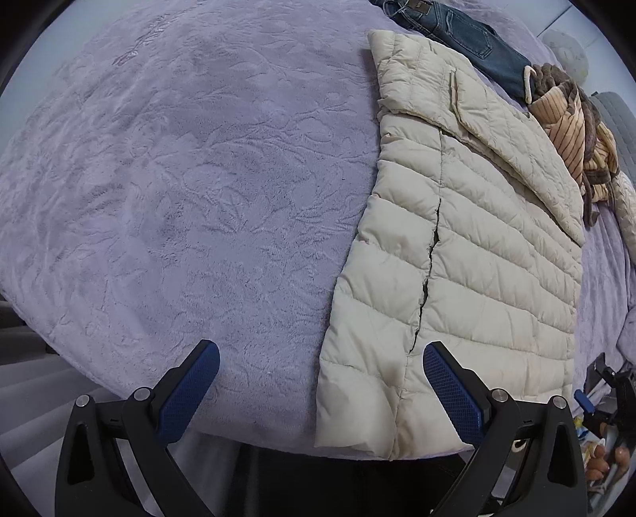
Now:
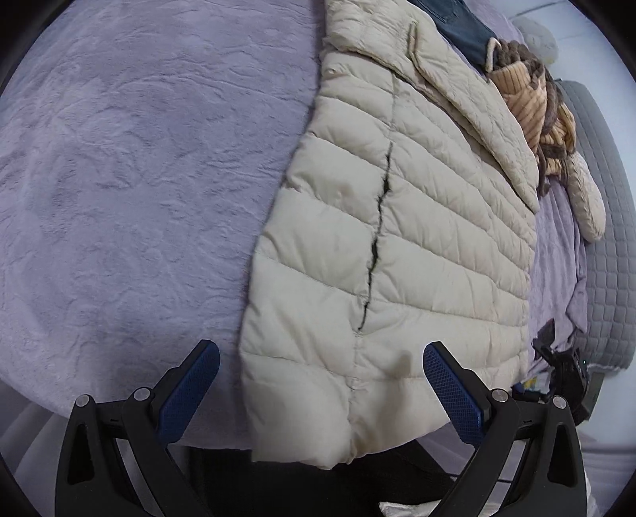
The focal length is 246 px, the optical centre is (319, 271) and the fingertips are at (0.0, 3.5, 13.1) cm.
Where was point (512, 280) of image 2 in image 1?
[556, 314]
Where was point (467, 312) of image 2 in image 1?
[506, 343]
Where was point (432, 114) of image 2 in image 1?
[475, 165]
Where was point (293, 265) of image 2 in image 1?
[363, 300]
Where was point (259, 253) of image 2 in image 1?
[338, 290]
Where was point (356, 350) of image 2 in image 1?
[406, 367]
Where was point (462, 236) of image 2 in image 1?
[503, 275]
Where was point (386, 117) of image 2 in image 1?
[435, 175]
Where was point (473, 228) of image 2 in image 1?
[514, 268]
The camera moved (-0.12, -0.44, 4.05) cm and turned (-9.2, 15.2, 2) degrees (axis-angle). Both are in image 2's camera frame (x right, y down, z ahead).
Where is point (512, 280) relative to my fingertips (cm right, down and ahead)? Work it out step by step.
Same point in image 1: (556, 314)
Lens distortion: too large to triangulate
Depth ~ 24.1 cm
Right of the camera ~ 24.3 cm
Down from the camera ~ 1.0 cm
Offset = (right, down, depth) - fingertips = (24.3, 1.0, 24.1) - (0.0, 3.5, 13.1) = (24.3, -2.5, 11.0) cm
Between the fingers? no
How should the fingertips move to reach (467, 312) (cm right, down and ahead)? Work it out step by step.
Same point in image 1: (506, 343)
Lens distortion: too large to triangulate
Depth ~ 16.3 cm
Right of the camera ~ 11.4 cm
Down from the camera ~ 3.1 cm
Offset = (right, down, depth) - fingertips = (11.4, 3.1, 16.3) - (0.0, 3.5, 13.1) = (11.4, -0.4, 3.2) cm
Between the fingers? no
